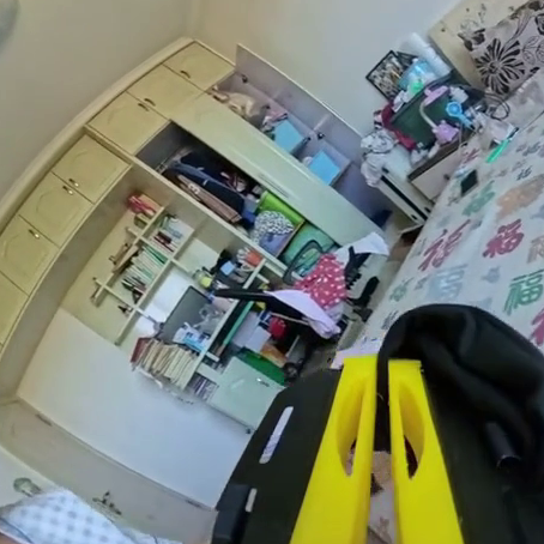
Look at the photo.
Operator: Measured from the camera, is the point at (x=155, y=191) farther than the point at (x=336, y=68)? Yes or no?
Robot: yes
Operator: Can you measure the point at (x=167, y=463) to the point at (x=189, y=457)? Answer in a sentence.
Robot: It comes to 21 centimetres.
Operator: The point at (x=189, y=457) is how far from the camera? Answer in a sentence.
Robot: I'd estimate 261 centimetres.
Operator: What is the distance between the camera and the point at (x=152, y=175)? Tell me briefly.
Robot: Depth: 257 centimetres.
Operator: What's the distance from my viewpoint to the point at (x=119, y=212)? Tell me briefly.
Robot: Close to 285 centimetres.
